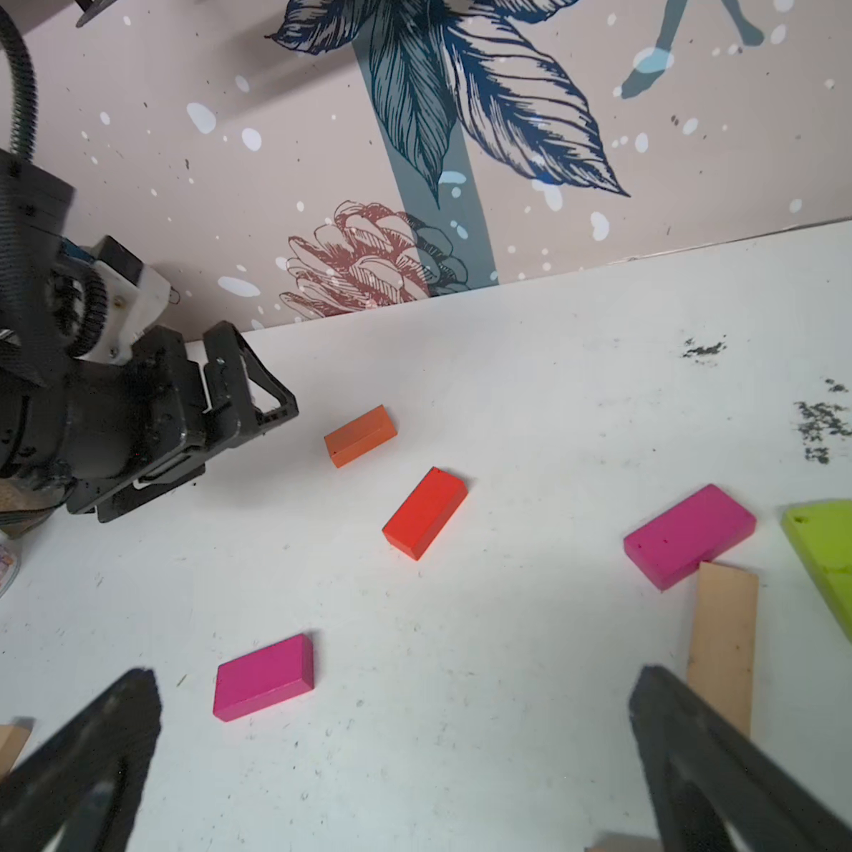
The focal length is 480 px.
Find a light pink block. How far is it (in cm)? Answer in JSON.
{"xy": [707, 522], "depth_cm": 26.2}
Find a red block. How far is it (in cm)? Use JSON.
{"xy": [411, 531], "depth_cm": 33.2}
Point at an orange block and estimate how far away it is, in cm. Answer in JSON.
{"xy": [368, 429], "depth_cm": 42.1}
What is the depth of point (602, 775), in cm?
21.6
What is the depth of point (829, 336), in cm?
33.2
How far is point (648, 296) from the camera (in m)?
0.43
